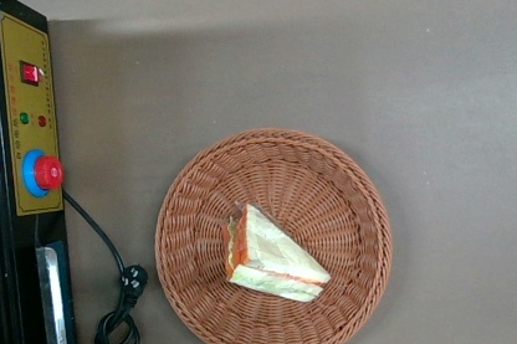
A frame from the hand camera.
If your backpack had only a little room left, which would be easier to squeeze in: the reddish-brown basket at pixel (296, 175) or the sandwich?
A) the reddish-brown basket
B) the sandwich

B)

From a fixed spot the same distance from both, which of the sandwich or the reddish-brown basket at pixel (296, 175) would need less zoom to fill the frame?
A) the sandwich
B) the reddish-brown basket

B)

